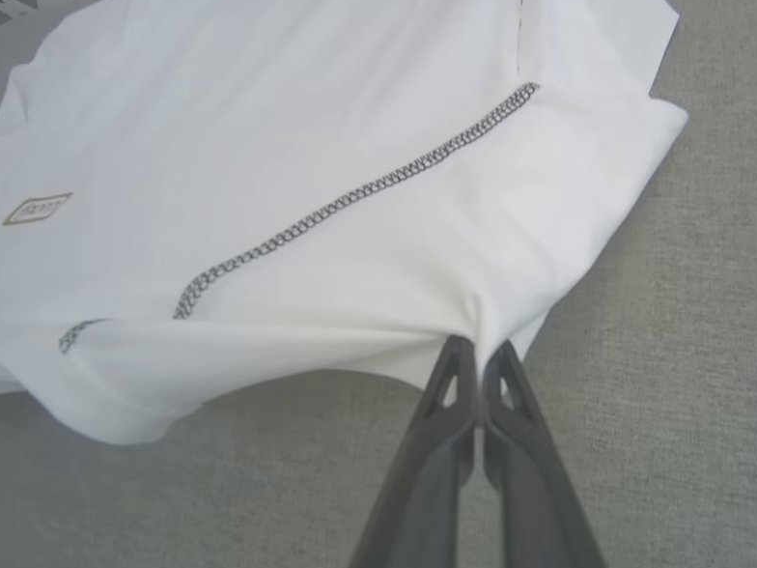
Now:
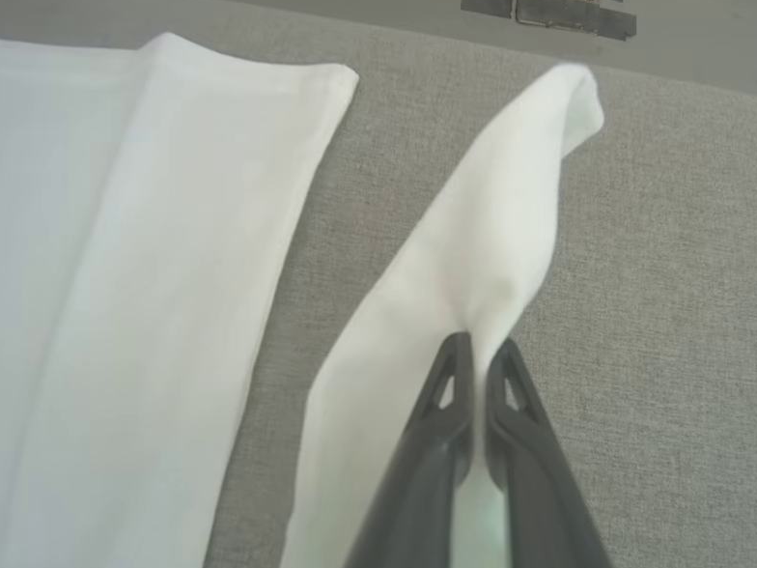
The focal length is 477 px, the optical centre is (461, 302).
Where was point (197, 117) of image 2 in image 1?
out of view
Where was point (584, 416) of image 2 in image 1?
out of view
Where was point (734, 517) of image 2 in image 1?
out of view
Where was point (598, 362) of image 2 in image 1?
out of view
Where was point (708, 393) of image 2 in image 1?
out of view
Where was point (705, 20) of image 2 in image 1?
out of view
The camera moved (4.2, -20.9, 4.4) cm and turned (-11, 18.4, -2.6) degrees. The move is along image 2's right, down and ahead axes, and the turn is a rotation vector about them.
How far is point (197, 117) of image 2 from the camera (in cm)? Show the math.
In image 1: out of view, so can't triangulate
Estimated depth ≈ 18.9 cm
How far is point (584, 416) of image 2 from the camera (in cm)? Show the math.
In image 1: out of view, so can't triangulate
Estimated depth ≈ 17.4 cm
